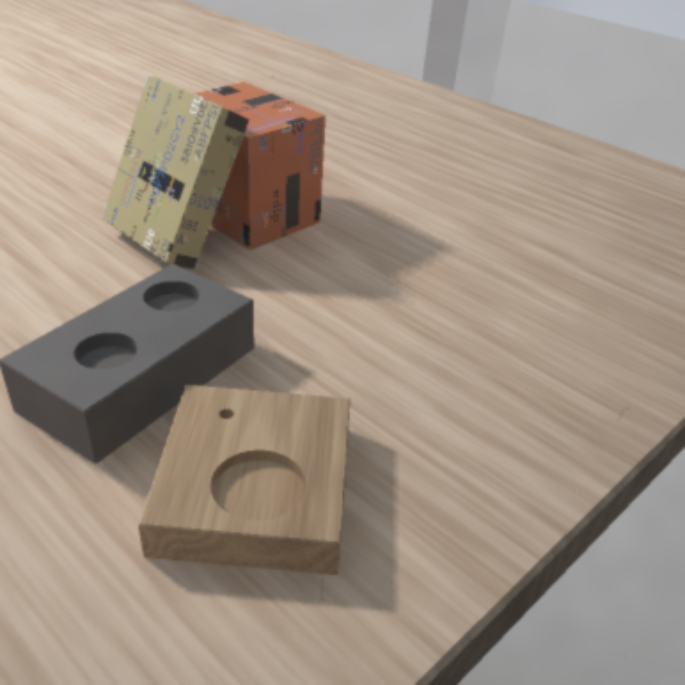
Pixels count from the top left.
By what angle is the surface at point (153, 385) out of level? ~90 deg
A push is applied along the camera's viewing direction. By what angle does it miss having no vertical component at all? ~36 deg
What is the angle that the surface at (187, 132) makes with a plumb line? ~29 deg
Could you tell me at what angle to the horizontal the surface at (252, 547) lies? ~90 deg
